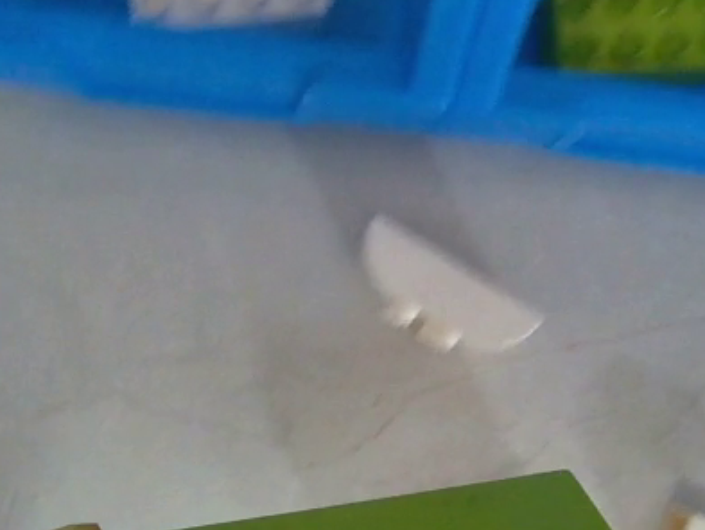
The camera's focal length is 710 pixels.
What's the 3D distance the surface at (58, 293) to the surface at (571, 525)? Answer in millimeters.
208 mm
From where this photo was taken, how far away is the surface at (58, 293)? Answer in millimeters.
244 mm
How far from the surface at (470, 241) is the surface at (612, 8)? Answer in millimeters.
93 mm
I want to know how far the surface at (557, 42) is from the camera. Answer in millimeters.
246 mm
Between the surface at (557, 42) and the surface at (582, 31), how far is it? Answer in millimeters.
9 mm
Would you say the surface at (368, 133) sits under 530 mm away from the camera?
yes
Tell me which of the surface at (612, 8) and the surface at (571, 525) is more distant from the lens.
the surface at (612, 8)
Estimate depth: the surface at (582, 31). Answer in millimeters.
245 mm
